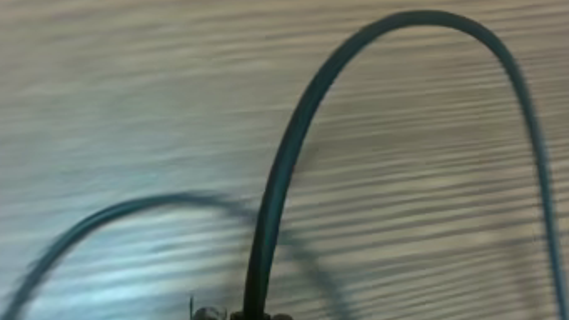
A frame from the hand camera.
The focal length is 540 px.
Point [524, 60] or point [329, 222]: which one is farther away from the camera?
point [524, 60]
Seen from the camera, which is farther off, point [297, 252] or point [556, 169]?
point [556, 169]
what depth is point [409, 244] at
21.7 cm
